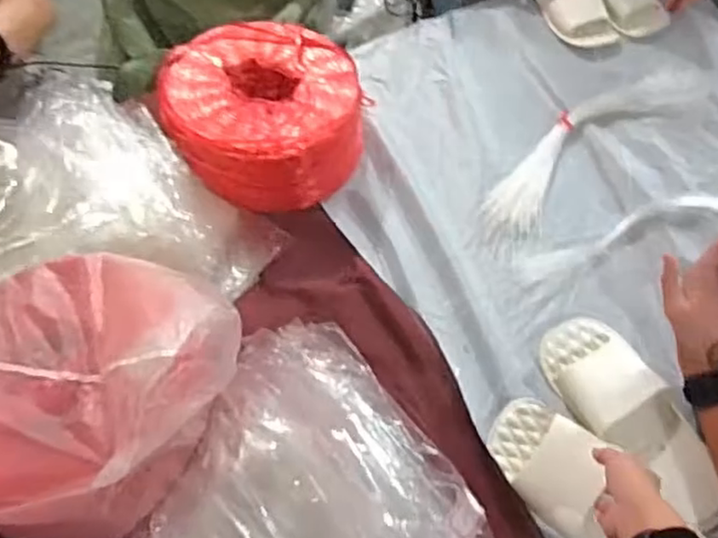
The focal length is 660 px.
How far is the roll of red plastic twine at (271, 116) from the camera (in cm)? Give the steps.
Edge pixels: (152, 109), (364, 109)
Actual span ≈ 31.4 cm
Apparent span = 364 - 152 = 212 px
Distance from the camera = focal length × actual span / apparent span = 660 × 31.4 / 212 = 97.8 cm
